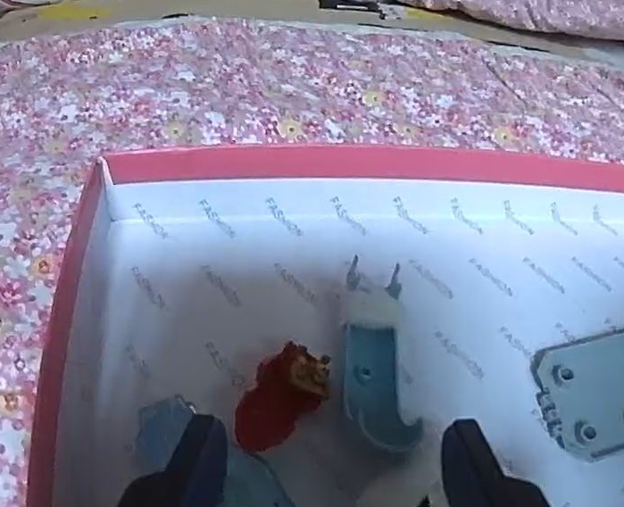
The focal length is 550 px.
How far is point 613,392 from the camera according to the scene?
0.173m

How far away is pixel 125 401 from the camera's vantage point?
0.162 m

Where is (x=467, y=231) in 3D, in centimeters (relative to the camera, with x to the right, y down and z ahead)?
(6.9, -1.0, 23.6)

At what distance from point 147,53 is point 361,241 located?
263mm

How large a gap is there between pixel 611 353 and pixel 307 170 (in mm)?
140

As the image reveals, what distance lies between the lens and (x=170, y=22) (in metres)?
0.432

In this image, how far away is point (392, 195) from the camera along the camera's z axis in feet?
0.762

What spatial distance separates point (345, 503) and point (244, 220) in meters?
0.122

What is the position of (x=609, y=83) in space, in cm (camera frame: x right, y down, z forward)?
(30.7, -18.2, 49.0)

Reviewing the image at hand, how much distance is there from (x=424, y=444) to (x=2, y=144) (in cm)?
27.1

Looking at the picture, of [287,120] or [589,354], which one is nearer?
[589,354]

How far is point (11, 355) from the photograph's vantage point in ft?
0.551

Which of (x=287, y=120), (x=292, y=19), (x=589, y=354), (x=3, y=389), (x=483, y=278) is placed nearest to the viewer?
(x=3, y=389)

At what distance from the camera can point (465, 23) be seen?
63.3 centimetres

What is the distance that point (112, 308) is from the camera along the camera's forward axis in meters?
0.187

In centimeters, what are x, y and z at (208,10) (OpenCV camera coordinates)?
(-11.7, -27.5, 56.6)

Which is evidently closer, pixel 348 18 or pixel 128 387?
pixel 128 387

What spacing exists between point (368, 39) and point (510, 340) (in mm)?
353

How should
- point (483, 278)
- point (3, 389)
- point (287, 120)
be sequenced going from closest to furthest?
point (3, 389)
point (483, 278)
point (287, 120)

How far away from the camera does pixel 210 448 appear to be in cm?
10.4

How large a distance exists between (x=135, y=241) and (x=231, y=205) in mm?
42

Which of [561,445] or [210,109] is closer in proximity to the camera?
[561,445]

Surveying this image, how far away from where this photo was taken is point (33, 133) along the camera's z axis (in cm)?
28.3
